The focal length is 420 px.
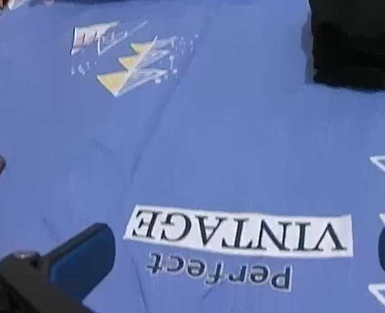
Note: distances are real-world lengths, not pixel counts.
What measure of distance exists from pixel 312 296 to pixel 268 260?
4.0 cm

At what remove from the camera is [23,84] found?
0.530 meters

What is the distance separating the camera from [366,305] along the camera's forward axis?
0.224 metres

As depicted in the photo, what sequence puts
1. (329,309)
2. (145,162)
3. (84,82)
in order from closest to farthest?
1. (329,309)
2. (145,162)
3. (84,82)

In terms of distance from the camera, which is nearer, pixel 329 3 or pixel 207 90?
pixel 329 3

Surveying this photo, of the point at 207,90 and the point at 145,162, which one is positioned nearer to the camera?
the point at 145,162

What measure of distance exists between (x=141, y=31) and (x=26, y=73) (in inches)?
6.87

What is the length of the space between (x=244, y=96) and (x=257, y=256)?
18.2cm

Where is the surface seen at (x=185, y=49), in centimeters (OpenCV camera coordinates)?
(-1.0, -12.9, 49.9)

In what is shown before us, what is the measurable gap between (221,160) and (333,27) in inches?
6.33

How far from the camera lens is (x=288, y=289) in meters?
0.248

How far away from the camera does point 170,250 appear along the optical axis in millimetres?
291

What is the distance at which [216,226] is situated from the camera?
0.300 metres

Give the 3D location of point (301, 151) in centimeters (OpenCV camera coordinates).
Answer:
(8.9, -0.4, 33.5)

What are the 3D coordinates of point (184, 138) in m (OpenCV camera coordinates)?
(-0.007, -0.015, 0.376)

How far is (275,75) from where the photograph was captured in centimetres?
42.3

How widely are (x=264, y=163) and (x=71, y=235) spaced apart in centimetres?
16.5

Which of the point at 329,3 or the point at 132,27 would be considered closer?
the point at 329,3

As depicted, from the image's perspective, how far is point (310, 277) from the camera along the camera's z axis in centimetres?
25.0

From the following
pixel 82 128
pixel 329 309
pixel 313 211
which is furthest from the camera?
pixel 82 128

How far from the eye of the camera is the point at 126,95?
44.7cm

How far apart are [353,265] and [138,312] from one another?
0.141m

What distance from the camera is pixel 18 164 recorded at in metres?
0.403
